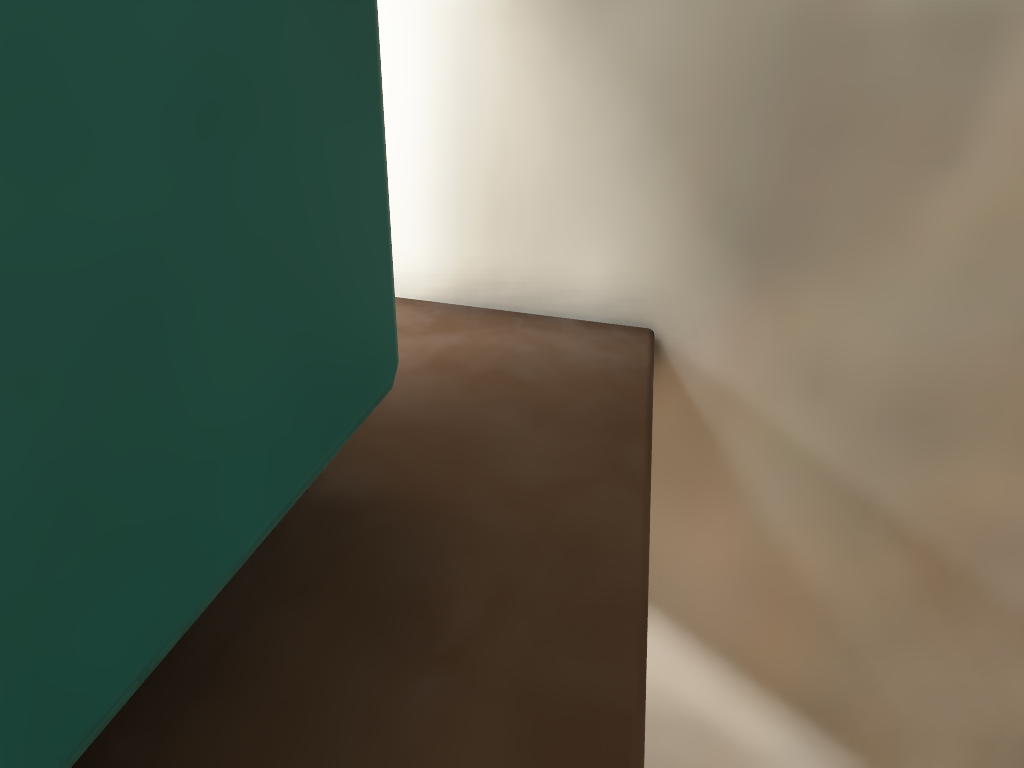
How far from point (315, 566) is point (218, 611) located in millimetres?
31

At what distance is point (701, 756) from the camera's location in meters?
0.60

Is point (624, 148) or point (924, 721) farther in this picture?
point (924, 721)

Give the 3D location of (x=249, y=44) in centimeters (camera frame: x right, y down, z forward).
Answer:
(-5.1, -6.6, 11.2)

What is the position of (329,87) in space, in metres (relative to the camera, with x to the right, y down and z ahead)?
(-0.045, -0.072, 0.141)

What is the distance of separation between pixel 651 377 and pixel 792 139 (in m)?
0.15

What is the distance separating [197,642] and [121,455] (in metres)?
0.10

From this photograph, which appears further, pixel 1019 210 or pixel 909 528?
pixel 909 528

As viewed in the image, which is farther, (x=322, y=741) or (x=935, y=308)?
(x=935, y=308)

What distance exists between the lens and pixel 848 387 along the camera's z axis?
15.11 inches

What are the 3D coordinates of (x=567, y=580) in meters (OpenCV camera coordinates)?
(0.019, 0.068, 0.198)

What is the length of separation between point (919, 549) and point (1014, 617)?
0.10m

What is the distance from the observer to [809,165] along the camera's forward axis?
0.33m

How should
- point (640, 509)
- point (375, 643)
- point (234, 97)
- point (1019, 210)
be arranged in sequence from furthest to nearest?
point (1019, 210)
point (640, 509)
point (375, 643)
point (234, 97)

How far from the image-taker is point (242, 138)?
0.11 meters

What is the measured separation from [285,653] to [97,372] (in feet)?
0.38

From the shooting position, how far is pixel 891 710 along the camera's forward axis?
0.51 m

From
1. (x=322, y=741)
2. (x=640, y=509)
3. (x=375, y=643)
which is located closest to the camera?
(x=322, y=741)

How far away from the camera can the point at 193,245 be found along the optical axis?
105 mm

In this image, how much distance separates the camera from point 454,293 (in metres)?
0.42

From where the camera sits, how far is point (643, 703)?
0.16 meters

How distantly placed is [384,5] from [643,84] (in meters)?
0.16

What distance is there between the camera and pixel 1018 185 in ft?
1.02
